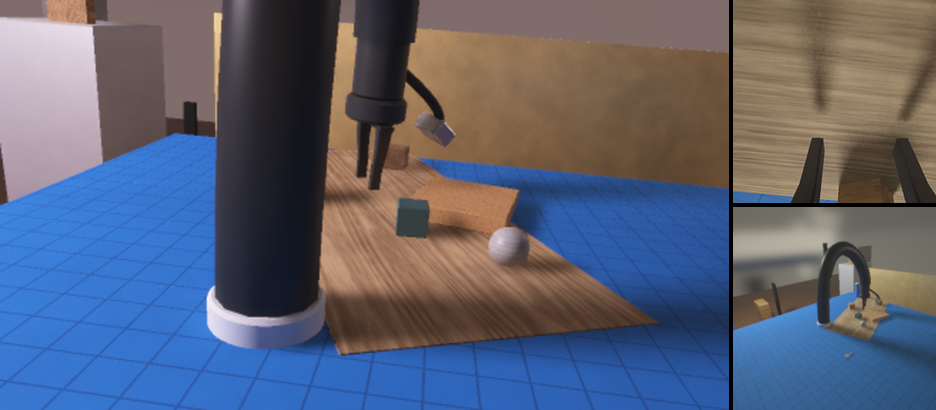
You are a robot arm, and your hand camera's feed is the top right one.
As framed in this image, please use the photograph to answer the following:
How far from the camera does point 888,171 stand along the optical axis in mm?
145

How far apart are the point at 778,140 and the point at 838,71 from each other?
76 millimetres

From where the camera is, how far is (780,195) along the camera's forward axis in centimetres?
20.0

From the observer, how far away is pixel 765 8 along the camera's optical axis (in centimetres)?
6.9

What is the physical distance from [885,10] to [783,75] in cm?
5.7

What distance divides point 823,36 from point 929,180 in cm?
15.6

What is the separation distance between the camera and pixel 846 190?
0.533ft

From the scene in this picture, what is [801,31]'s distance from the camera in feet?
0.243

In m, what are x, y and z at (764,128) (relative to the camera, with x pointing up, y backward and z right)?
(-0.019, -0.120, -0.048)

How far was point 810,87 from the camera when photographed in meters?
0.093

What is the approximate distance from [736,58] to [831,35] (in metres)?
0.049

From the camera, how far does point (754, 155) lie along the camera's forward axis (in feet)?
0.476

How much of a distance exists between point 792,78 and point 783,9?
33mm

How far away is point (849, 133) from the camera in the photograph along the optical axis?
0.382 feet

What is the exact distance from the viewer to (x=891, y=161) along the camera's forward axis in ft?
0.443

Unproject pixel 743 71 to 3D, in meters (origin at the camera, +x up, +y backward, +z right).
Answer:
(0.016, -0.091, -0.047)

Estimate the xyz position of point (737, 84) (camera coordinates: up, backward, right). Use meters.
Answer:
(0.010, -0.097, -0.054)
